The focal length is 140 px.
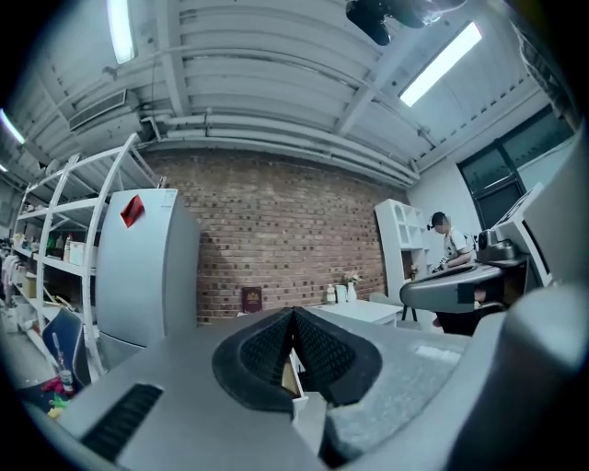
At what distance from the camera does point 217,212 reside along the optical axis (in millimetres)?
1256

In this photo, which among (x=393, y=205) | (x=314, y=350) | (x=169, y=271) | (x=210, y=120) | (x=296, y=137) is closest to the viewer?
(x=314, y=350)

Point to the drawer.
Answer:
[296, 385]

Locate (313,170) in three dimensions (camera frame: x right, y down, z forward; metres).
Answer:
(0.275, -0.878, 1.764)

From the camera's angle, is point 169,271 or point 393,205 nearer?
point 169,271

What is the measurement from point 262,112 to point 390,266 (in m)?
2.527

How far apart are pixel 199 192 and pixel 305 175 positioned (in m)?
1.255

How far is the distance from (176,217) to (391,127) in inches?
108.95

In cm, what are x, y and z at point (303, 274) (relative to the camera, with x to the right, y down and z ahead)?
(10.1, 38.7, 133.9)

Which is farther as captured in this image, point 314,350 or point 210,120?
point 210,120

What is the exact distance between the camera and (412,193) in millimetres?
2266

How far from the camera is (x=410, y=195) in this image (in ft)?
7.576

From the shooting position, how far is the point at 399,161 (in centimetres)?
215.4

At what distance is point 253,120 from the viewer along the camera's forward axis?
45.64 inches

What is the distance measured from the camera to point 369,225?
1.789m

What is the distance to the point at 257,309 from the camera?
3.558 feet

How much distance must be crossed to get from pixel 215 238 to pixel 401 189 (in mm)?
3427

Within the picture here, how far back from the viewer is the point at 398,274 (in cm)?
141.1
